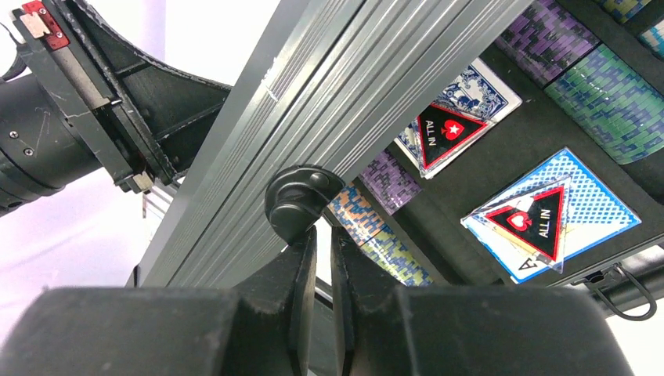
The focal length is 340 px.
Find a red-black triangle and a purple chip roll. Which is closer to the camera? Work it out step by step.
Red-black triangle: pixel (533, 225), depth ≈ 24.1 cm
Purple chip roll: pixel (391, 183), depth ≈ 29.6 cm
Depths: 24.1 < 29.6
Answer: red-black triangle
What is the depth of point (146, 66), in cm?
18.0
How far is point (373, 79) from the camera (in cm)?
10.1
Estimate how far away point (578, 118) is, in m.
0.22
